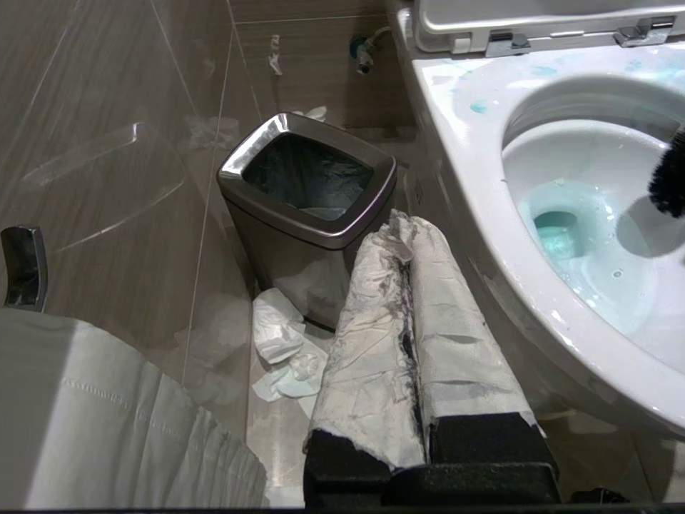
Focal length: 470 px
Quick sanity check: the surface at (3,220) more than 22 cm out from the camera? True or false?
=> True.
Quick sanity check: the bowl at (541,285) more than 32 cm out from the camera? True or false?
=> True.
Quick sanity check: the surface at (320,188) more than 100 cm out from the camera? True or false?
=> False.
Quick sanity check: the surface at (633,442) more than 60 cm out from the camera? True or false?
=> True.
